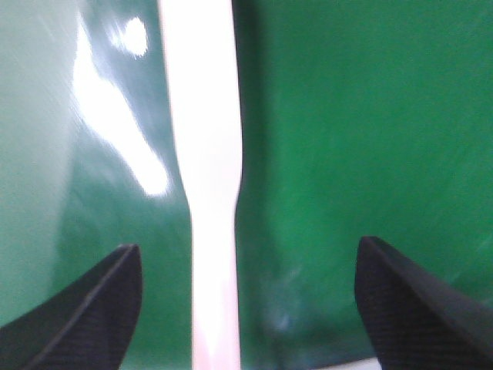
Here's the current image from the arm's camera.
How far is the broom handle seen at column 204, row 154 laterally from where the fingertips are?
2.1 centimetres to the left
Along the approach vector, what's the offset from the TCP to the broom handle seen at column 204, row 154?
9.0 centimetres
